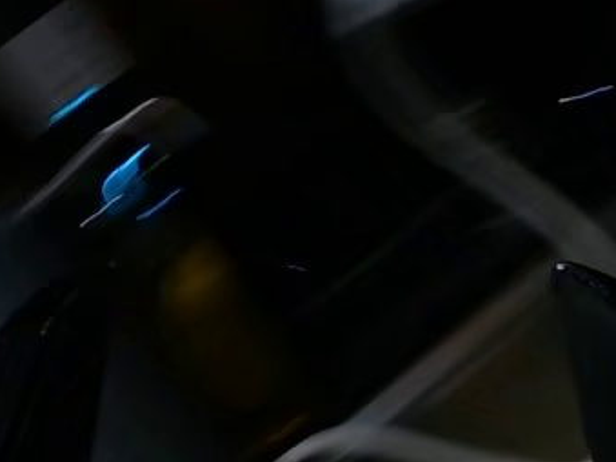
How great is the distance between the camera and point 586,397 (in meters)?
0.101

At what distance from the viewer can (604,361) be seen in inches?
3.74

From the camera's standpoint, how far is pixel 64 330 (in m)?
0.084

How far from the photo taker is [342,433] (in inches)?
18.83

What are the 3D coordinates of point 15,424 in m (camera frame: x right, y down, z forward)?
(-0.029, 0.019, 0.071)

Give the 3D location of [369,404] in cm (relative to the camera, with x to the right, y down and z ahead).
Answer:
(4.0, 11.7, 48.8)

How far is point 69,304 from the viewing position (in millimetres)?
87

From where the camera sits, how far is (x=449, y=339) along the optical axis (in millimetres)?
496

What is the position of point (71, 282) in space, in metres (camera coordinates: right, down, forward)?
(-0.031, 0.007, 0.091)

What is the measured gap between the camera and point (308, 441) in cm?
47.2

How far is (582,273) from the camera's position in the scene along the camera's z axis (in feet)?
0.329

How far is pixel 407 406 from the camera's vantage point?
0.486 m
